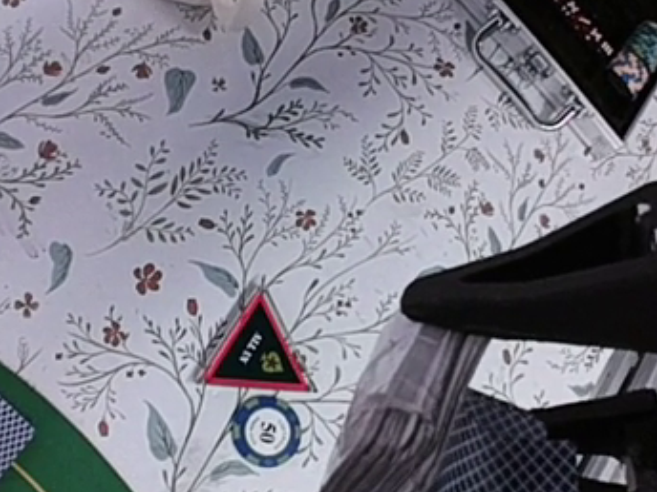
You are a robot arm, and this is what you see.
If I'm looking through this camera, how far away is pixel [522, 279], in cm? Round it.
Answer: 16
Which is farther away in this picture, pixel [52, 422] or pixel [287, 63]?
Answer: pixel [287, 63]
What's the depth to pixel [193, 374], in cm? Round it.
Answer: 34
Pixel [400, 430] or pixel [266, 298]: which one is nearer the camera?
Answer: pixel [400, 430]
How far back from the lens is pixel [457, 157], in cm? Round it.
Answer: 46
